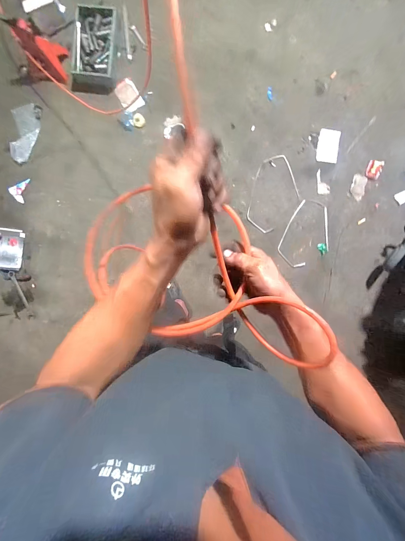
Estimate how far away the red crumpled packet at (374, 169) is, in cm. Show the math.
Opposite edges: (377, 160), (370, 180)
Physical size: about 11.0 cm
Size in the image = sqrt((377 - 370)^2 + (180 - 160)^2) = 21 px
Focal length: about 240 px
Depth = focal length * physical size / size in the image = 240 * 11.0 / 21 = 125.7 cm
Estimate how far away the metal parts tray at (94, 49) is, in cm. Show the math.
Opposite edges: (95, 5), (92, 93)
Physical size: about 44.1 cm
Size in the image = sqrt((95 - 92)^2 + (93 - 5)^2) = 88 px
Depth = focal length * physical size / size in the image = 240 * 44.1 / 88 = 120.3 cm
